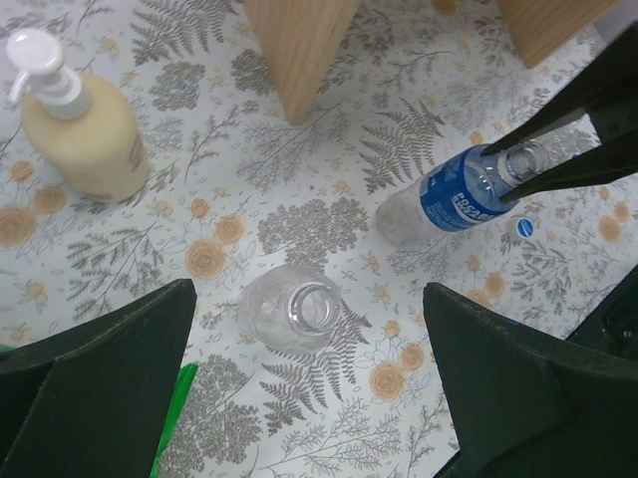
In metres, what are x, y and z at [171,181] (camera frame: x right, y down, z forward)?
(-0.148, -0.065, 0.415)

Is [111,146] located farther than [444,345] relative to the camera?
Yes

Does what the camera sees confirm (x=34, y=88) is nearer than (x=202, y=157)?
Yes

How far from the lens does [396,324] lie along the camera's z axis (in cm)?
44.7

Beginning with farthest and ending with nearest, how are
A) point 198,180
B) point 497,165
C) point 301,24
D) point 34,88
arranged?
point 198,180 > point 301,24 > point 497,165 > point 34,88

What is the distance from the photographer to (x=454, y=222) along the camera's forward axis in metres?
0.339

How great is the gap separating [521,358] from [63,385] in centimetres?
9.2

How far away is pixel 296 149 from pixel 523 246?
12.75 inches

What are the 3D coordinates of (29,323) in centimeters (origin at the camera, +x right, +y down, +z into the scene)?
(-26.0, 7.4, 35.7)

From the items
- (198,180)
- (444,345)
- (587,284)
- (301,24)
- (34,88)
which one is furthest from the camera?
(587,284)

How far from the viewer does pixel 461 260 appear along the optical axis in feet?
1.590

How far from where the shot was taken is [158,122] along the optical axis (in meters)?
0.424

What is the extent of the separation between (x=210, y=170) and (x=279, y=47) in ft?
0.497

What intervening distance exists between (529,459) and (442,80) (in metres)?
0.542

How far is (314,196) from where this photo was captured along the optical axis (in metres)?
0.452

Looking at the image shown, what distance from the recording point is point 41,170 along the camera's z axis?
0.385 metres

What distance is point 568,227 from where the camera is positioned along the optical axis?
539 mm

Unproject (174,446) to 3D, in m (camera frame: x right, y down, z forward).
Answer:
(-0.129, 0.194, 0.367)

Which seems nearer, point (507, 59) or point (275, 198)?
point (275, 198)

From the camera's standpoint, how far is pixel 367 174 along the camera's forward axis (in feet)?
1.559

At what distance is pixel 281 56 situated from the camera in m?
0.421

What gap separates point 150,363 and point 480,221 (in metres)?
0.295

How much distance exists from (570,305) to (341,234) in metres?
0.330
